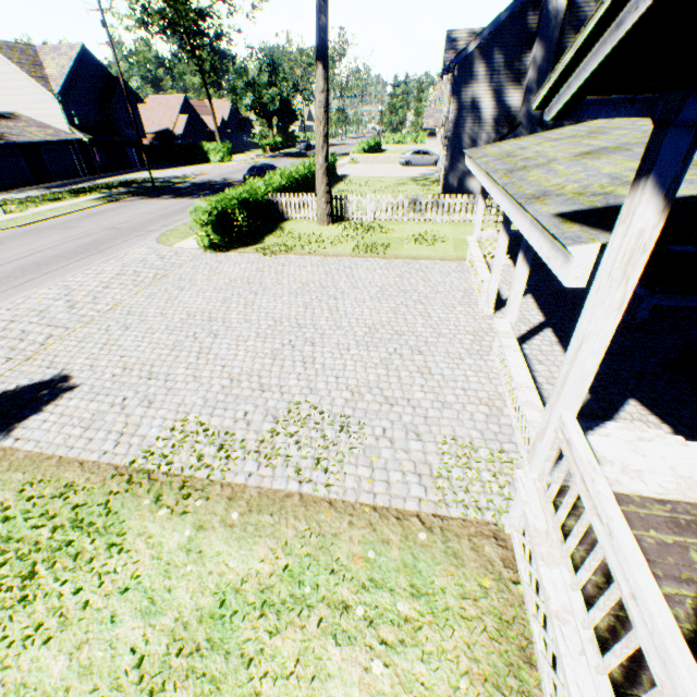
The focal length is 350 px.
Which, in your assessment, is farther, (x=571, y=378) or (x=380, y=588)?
(x=380, y=588)

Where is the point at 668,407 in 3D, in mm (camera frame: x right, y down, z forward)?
(5664, 1052, 6176)

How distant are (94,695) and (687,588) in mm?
5393

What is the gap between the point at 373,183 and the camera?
28375 millimetres

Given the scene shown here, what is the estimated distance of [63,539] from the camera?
4426mm

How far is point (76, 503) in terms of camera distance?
482cm

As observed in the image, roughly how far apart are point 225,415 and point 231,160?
49278 millimetres

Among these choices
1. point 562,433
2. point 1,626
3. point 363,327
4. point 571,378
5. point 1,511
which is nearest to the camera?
point 571,378

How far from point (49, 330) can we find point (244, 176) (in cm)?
2125

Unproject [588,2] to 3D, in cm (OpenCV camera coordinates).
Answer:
(1148, -1653, 1666)

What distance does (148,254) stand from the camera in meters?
14.1

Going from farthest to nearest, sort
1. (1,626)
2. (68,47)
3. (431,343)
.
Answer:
(68,47) > (431,343) > (1,626)

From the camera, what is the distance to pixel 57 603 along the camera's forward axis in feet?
12.7

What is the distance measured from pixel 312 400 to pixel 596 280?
4.90 meters

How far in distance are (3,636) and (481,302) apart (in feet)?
32.9

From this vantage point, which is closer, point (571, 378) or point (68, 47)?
point (571, 378)

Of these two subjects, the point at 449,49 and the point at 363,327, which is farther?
the point at 449,49

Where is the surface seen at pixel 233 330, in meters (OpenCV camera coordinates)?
(-2.92, -0.46, 8.86)

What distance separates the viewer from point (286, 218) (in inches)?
727

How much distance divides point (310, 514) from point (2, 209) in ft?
91.6

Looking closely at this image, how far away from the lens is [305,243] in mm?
14977

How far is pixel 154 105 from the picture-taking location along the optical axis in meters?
49.8

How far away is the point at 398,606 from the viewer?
12.2 ft
